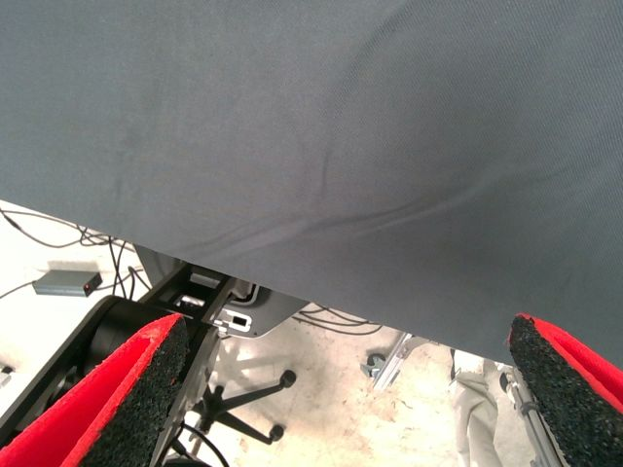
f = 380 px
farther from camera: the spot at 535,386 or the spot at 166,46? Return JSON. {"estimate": "spot at 166,46"}
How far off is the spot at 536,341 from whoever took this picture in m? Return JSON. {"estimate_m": 0.088}
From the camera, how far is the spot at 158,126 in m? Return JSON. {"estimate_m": 0.207}
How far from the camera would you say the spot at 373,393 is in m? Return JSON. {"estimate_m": 1.642}
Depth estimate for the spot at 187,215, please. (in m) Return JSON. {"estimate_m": 0.233}
